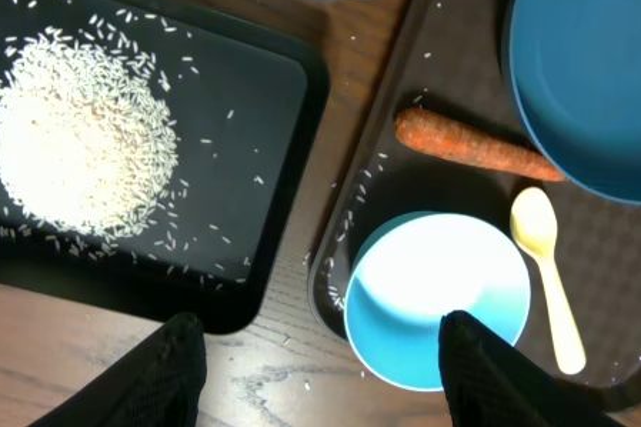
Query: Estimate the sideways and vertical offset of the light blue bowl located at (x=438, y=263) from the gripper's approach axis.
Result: right by 85 mm, down by 128 mm
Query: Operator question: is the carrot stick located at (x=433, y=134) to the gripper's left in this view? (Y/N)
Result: N
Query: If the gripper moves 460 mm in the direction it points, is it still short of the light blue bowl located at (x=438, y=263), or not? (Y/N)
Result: N
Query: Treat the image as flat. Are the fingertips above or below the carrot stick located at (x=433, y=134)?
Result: below
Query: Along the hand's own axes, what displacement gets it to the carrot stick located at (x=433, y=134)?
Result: right by 72 mm, down by 35 mm, forward by 200 mm
